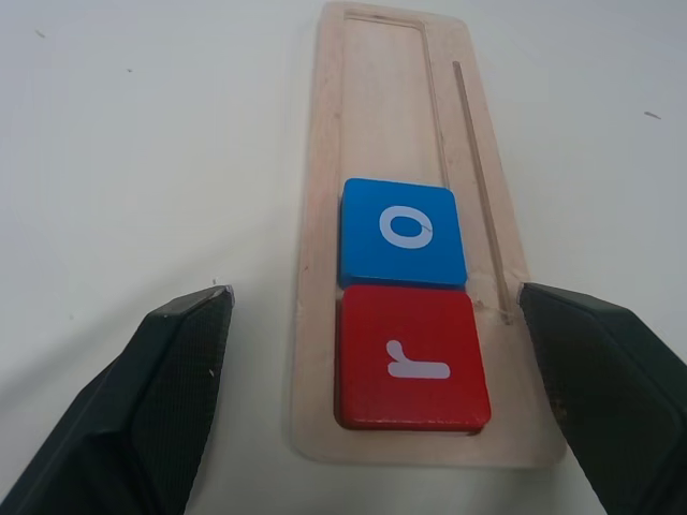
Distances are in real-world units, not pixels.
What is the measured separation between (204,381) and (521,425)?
0.225 ft

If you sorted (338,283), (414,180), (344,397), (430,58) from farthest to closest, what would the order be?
(430,58), (414,180), (338,283), (344,397)

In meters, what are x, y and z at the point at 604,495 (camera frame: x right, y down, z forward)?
(0.044, 0.040, 0.070)

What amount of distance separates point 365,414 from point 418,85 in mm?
119

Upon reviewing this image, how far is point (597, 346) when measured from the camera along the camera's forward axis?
0.07 meters

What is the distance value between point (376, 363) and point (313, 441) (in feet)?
0.07

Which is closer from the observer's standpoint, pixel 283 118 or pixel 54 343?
pixel 54 343

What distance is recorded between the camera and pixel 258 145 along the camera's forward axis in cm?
13.3

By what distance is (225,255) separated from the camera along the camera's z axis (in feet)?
0.37

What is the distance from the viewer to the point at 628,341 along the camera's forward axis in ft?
0.23

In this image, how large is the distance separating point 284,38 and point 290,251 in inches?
3.81

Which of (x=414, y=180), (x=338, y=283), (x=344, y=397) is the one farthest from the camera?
(x=414, y=180)

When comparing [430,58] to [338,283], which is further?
[430,58]

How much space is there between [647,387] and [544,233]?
0.237 ft

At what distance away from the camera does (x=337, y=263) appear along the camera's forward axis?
4.24 inches

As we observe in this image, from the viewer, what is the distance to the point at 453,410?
0.09 metres

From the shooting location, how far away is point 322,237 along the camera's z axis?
112 millimetres

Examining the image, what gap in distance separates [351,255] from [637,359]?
5.8 centimetres

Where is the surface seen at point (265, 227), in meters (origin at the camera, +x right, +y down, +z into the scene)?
(-0.022, -0.009, 0.118)

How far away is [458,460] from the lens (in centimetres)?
8.9

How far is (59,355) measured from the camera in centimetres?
9.5

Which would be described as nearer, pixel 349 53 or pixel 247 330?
pixel 247 330

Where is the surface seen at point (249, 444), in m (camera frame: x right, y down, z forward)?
(-0.020, 0.039, 0.088)
